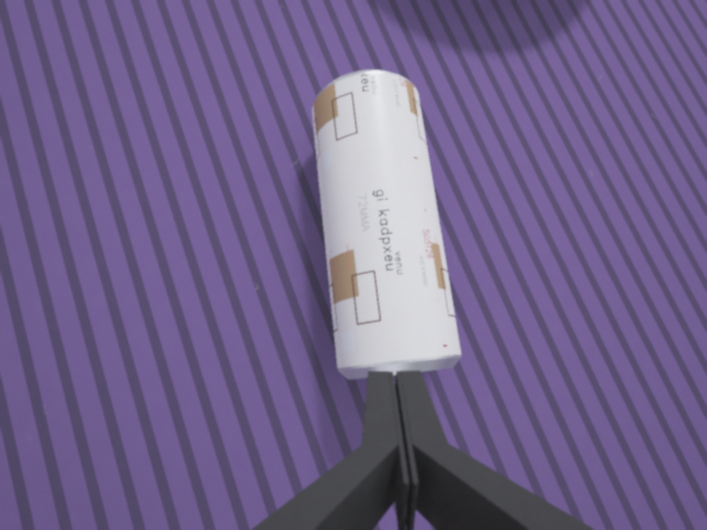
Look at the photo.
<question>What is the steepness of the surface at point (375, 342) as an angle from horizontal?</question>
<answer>32 deg.</answer>
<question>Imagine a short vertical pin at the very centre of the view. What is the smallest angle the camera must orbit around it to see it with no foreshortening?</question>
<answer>73 deg.</answer>
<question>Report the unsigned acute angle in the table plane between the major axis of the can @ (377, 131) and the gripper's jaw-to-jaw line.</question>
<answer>84 deg.</answer>
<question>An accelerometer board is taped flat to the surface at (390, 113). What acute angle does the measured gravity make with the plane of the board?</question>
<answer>80 deg.</answer>
